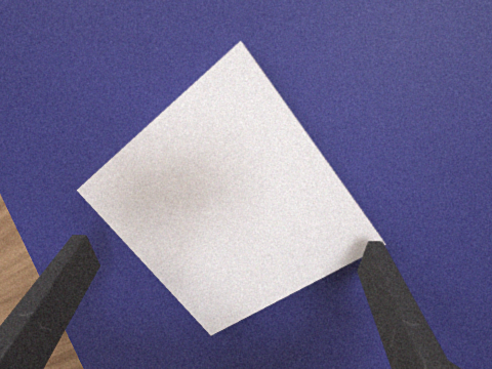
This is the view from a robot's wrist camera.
How far are the gripper fingertips from the tile? Tell me briefly.
Answer: 23 millimetres from the fingertips.
pointing line of jaws within 50 millimetres of the spot at [479, 46]
Answer: No.
Does the spot at [470, 0] lie closer than 200 millimetres to the tips of the claw?
Answer: Yes.
